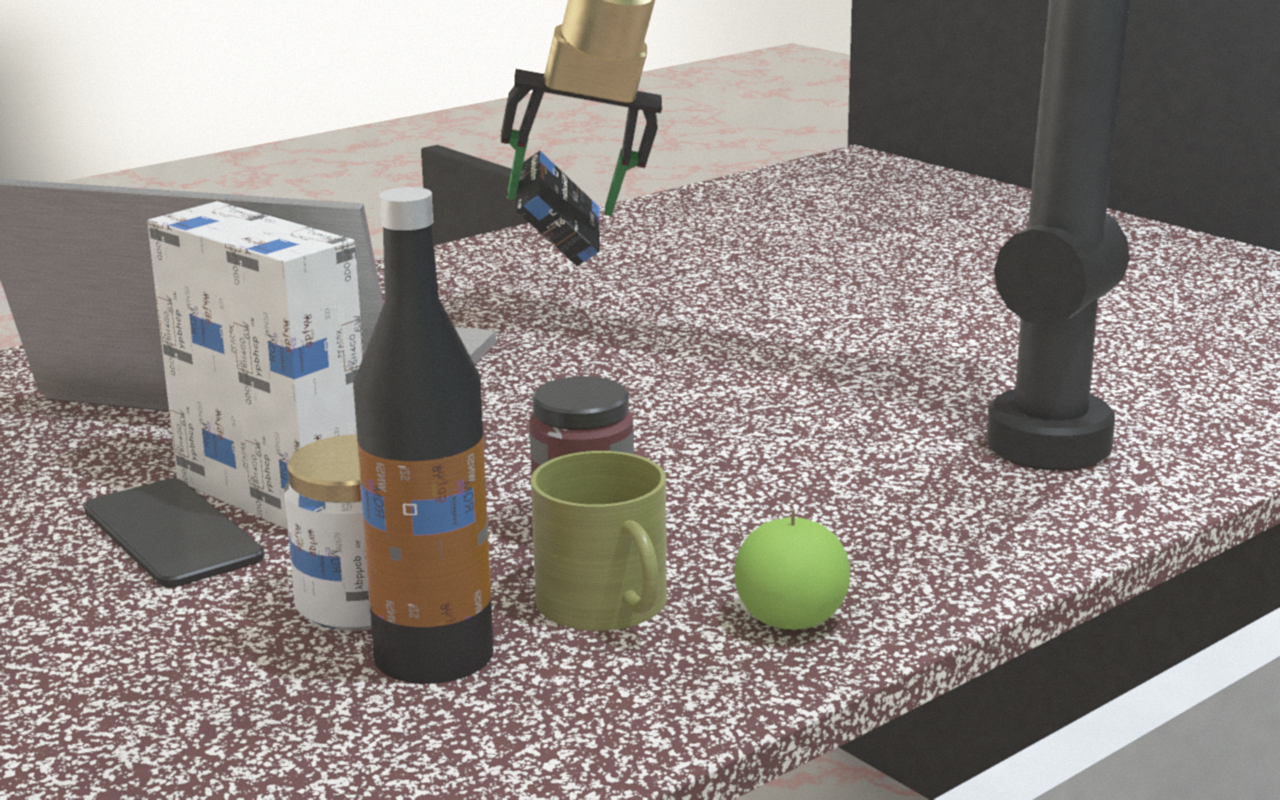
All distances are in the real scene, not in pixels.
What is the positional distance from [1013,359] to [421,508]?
0.725 meters

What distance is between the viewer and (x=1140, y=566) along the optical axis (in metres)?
1.301

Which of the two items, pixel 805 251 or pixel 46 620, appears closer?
pixel 46 620

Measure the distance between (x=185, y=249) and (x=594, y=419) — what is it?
32.3cm

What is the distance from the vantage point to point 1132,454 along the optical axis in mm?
1464

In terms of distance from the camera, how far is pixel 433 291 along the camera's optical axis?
1091 millimetres

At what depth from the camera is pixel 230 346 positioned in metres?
1.338

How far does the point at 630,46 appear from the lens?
5.112ft

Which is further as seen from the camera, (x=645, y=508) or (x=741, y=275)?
(x=741, y=275)

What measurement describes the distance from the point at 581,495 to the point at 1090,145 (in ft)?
1.480

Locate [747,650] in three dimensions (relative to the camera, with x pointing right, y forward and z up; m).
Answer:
(0.068, 1.188, -0.159)

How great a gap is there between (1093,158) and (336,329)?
55.9 cm

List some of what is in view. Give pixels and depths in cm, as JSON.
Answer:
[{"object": "phone", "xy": [173, 532], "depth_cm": 133.9}, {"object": "box", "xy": [558, 209], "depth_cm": 167.3}]

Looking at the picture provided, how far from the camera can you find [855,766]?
2657mm

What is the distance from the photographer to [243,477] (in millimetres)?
1377

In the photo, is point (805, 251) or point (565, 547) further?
point (805, 251)

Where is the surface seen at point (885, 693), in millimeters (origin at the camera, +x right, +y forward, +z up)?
(151, 1150, -180)

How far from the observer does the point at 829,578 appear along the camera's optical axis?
1.180m
